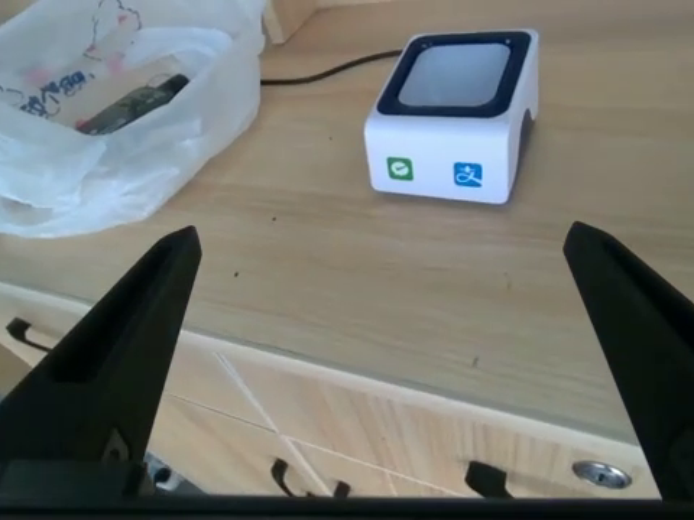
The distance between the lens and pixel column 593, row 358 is 222 millimeters.
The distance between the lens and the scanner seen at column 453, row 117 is 294 millimeters.
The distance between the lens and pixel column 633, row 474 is 212 millimeters.
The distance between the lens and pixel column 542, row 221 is 291 millimeters.
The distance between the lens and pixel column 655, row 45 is 413 millimeters.
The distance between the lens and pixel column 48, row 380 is 72 millimeters.
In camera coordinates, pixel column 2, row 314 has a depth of 476 millimeters.
